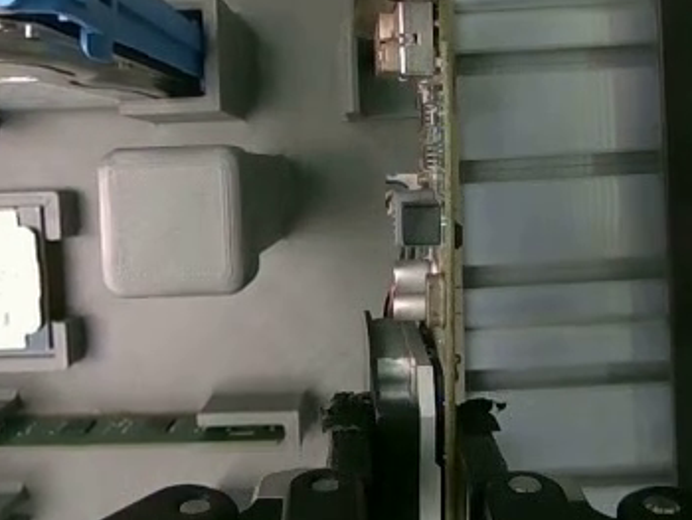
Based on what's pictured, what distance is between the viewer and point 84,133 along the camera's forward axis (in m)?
0.29

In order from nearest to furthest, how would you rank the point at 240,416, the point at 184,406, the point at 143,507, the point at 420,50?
the point at 143,507
the point at 420,50
the point at 240,416
the point at 184,406

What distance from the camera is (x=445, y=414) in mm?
143

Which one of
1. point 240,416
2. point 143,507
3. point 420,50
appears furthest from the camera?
point 240,416

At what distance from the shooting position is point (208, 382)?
29.8 cm

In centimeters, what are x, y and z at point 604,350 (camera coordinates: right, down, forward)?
(9.7, 3.4, 29.3)

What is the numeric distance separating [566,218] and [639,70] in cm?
6.1

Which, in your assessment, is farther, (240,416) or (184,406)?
(184,406)

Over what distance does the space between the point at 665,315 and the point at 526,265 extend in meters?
0.05

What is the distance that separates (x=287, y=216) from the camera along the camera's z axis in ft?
0.95

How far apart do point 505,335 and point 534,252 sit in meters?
0.03

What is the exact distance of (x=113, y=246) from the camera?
0.15m

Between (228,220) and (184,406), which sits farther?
(184,406)

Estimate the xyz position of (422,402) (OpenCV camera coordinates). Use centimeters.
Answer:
(1.4, 2.5, 14.1)

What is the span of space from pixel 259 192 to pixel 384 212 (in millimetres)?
110

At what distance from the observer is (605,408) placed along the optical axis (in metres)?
0.30

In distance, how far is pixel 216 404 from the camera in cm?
28.6

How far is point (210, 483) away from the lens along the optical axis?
300mm

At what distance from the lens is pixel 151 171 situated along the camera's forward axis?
0.15 meters

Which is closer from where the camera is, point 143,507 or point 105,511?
point 143,507

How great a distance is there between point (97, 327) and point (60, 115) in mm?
80

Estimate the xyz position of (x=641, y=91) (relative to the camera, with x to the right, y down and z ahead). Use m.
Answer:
(0.109, -0.062, 0.280)

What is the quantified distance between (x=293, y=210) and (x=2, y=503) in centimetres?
15.2
